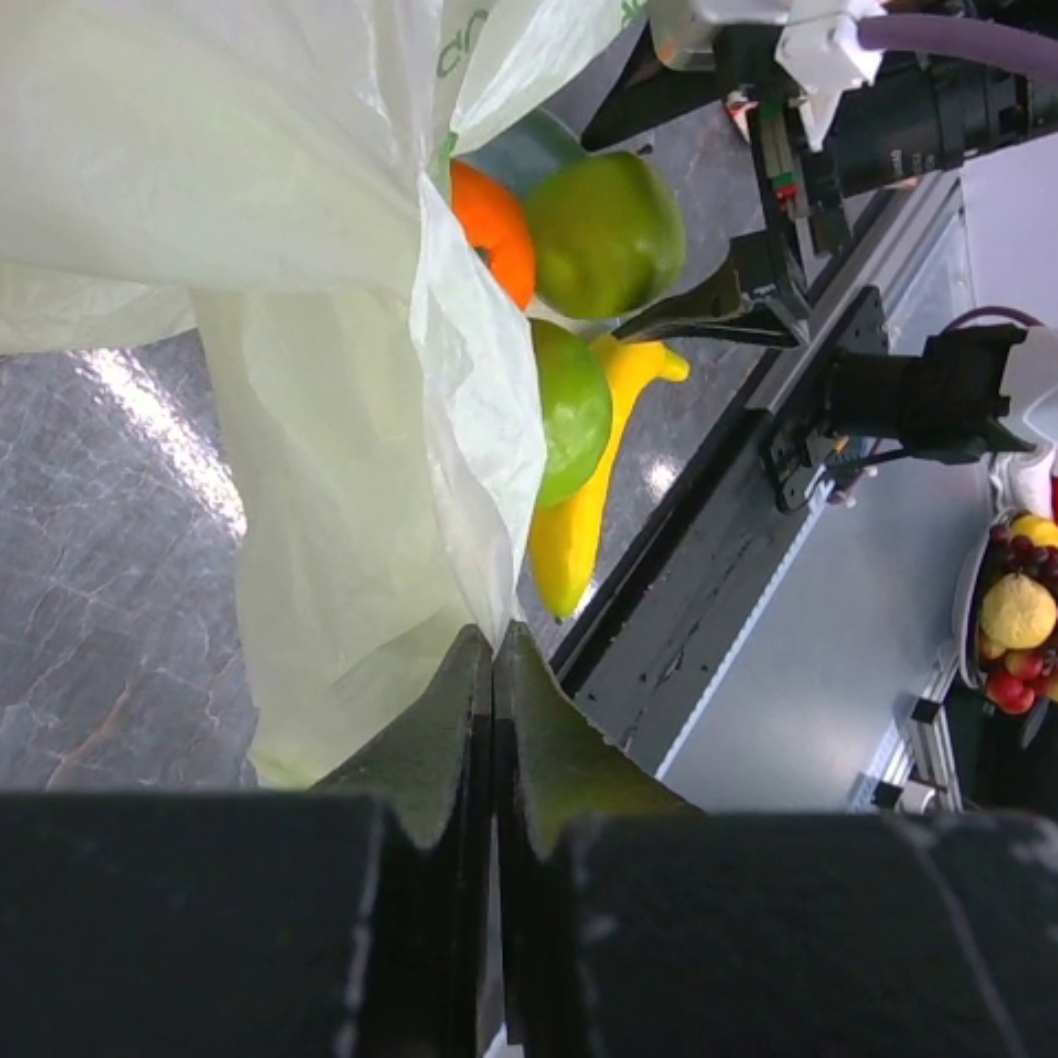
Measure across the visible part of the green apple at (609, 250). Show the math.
Real size ~ 6.6 cm
Opposite edges: (594, 158), (620, 314)
Apparent size = sqrt((620 - 594)**2 + (314 - 158)**2) = 158 px
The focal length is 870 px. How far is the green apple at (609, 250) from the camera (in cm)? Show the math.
Distance from the camera = focal length * real size / apparent size = 870 * 6.6 / 158 = 36.3 cm
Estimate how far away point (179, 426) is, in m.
0.312
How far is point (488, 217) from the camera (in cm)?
30.2
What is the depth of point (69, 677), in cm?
29.9
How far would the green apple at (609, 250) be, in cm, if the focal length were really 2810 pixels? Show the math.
Distance from the camera = focal length * real size / apparent size = 2810 * 6.6 / 158 = 117.4 cm
